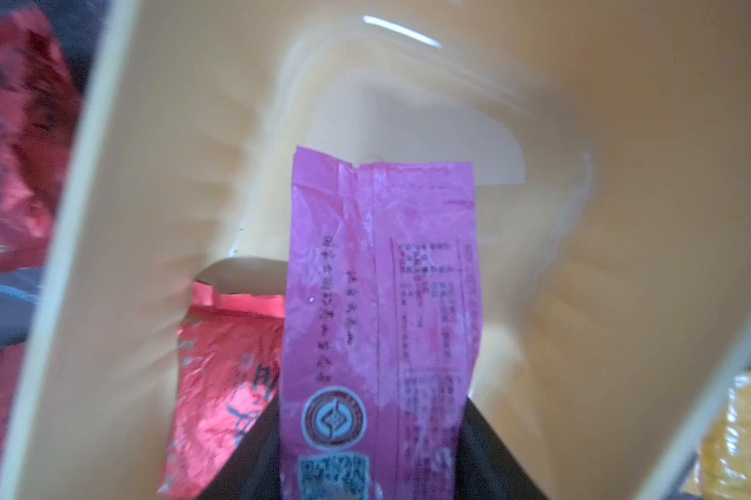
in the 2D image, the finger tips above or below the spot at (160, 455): Above.
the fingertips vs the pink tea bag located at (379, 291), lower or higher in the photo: Lower.
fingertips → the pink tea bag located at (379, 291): 4.4 cm.
